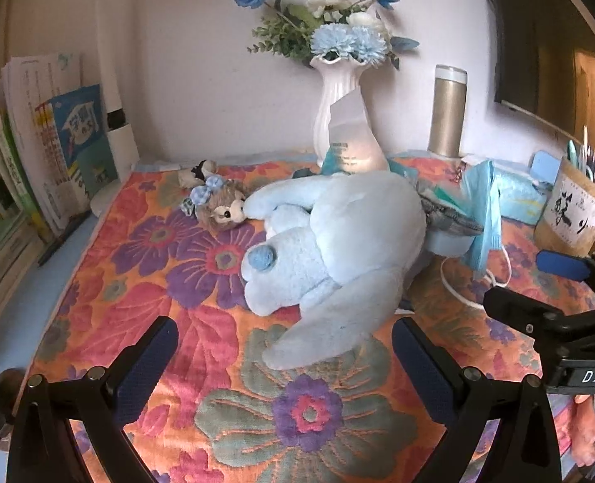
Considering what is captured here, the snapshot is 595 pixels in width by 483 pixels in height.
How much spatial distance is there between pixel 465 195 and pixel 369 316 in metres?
0.16

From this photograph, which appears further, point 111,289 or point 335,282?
point 111,289

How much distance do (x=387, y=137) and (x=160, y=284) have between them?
1.530 feet

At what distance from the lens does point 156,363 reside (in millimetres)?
78

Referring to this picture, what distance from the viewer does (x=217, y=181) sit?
0.787 ft

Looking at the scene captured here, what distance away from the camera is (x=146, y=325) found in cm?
15.8

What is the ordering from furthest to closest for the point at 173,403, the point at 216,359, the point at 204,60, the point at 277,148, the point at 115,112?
the point at 277,148 > the point at 204,60 > the point at 115,112 > the point at 216,359 > the point at 173,403

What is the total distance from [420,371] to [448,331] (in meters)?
0.10

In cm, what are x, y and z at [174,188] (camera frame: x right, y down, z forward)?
(-17.2, -7.6, 32.6)

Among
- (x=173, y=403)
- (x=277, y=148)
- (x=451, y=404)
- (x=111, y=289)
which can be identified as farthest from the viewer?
(x=277, y=148)

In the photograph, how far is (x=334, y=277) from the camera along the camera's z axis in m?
0.14

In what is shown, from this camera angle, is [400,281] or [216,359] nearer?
[400,281]

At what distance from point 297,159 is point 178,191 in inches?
7.56

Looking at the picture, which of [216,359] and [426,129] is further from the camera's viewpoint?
[426,129]

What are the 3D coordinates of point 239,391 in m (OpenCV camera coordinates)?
(-0.032, 0.086, 0.127)

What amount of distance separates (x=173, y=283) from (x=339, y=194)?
5.87 inches

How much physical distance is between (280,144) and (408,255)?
0.38 meters

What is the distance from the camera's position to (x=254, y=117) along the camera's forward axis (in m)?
0.41

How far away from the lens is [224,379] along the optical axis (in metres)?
0.13

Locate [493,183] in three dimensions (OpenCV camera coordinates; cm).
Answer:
(15.7, -4.6, 15.7)

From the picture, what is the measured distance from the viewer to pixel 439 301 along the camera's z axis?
0.17 metres

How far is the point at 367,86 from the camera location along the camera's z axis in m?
0.39

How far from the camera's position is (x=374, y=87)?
395 millimetres
